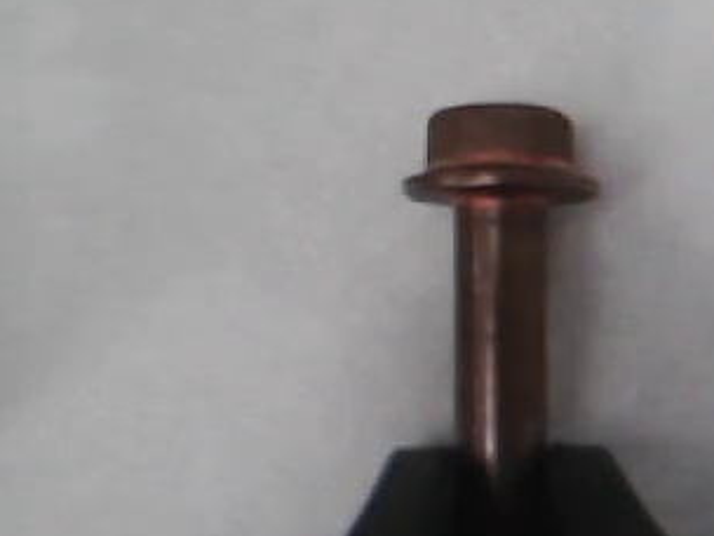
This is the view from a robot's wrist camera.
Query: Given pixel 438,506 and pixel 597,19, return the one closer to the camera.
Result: Pixel 438,506 is closer to the camera.
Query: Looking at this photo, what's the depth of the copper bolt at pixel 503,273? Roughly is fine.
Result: About 0.12 m.
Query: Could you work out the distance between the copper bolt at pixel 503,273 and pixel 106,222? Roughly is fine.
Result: approx 0.05 m
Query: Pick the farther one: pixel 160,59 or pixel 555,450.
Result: Looks like pixel 160,59.
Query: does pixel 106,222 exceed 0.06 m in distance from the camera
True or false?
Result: true
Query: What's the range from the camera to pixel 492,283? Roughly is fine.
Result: Looks like 0.12 m.
